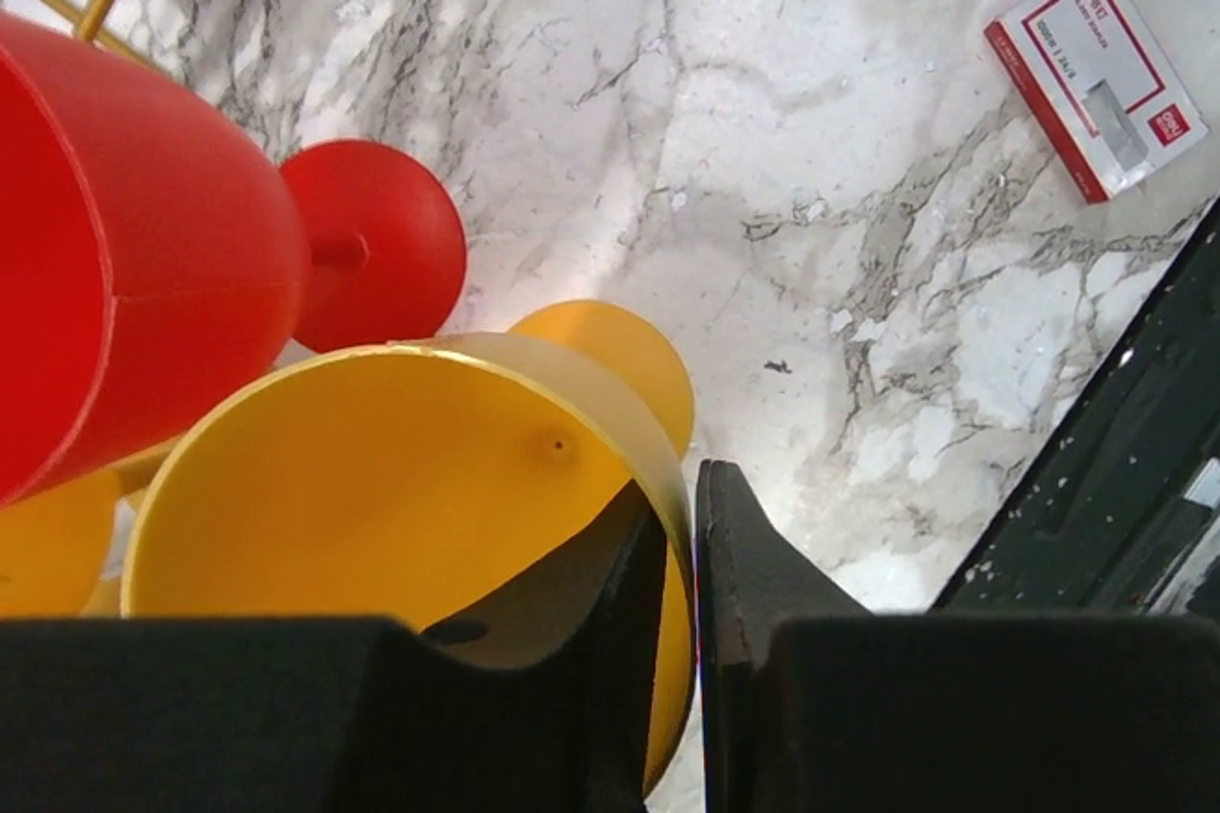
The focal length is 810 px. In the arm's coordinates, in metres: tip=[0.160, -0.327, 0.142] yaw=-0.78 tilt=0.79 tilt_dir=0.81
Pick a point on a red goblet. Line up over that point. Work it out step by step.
Red goblet: at (138, 255)
Spot straight below the gripper: (706, 399)
Error right in the image ≈ -0.077 m
Error up in the image ≈ 0.039 m
Image right, in the arm's axes = (cos(yaw), sin(yaw)) = (cos(-0.78), sin(-0.78)) = (0.711, -0.703)
Image up, in the arm's axes = (-sin(yaw), cos(yaw)) = (0.703, 0.711)
Move = error right × image right + error up × image up = -0.077 × (0.711, -0.703) + 0.039 × (0.703, 0.711) = (-0.027, 0.082) m
Goal = tip + move = (0.160, -0.327) + (-0.027, 0.082) = (0.133, -0.245) m
Length of the move = √((-0.027)² + 0.082²) = 0.086 m
Lined up before moving (within 0.02 m)? 0.086 ≥ 0.02, so no
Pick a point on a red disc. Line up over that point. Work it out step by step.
Red disc: at (377, 214)
Spot straight below the gripper: (706, 399)
Error right in the image ≈ -0.109 m
Error up in the image ≈ 0.064 m
Image right, in the arm's axes = (cos(yaw), sin(yaw)) = (cos(-0.78), sin(-0.78)) = (0.711, -0.703)
Image up, in the arm's axes = (-sin(yaw), cos(yaw)) = (0.703, 0.711)
Move = error right × image right + error up × image up = -0.109 × (0.711, -0.703) + 0.064 × (0.703, 0.711) = (-0.033, 0.122) m
Goal = tip + move = (0.160, -0.327) + (-0.033, 0.122) = (0.127, -0.205) m
Length of the move = √((-0.033)² + 0.122²) = 0.126 m
Lined up before moving (within 0.02 m)? 0.126 ≥ 0.02, so no
